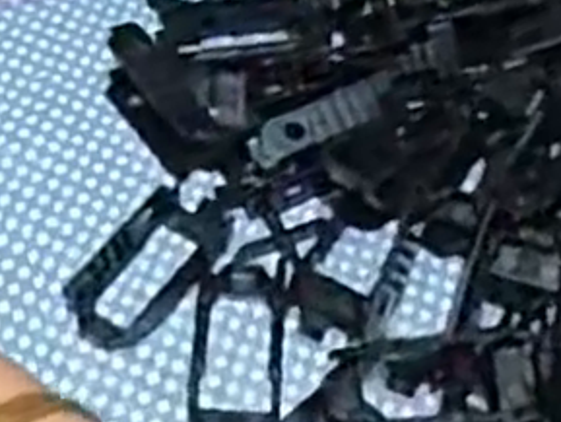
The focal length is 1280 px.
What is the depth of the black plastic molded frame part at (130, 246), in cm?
33.1
